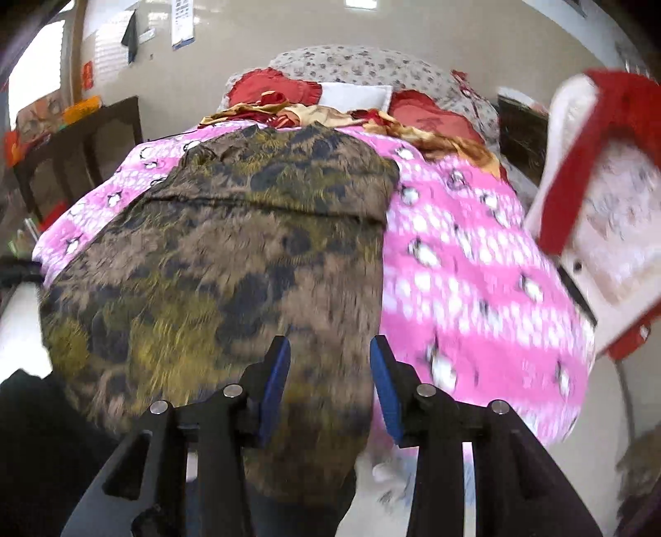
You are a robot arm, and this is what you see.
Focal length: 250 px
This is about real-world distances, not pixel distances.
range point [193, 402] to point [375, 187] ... 324 millimetres
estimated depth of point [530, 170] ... 843 millimetres
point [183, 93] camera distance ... 1124 millimetres
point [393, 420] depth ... 73 millimetres
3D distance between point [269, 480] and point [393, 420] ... 110 millimetres
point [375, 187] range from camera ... 333 millimetres
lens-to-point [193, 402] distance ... 141 millimetres
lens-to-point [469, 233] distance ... 343 millimetres
